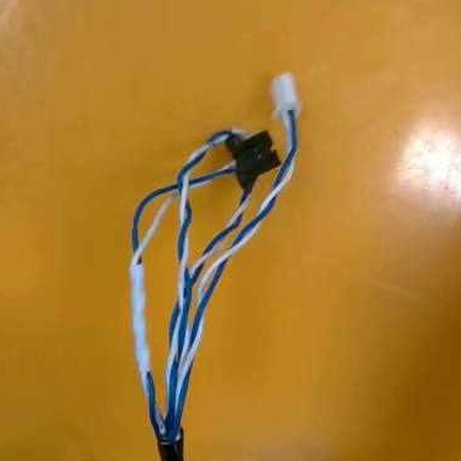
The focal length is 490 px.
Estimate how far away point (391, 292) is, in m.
0.127
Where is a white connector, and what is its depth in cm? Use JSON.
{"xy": [283, 95], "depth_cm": 11.4}
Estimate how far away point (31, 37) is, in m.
0.111
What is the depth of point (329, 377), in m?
0.133
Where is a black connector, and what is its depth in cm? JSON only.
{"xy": [253, 157], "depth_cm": 11.4}
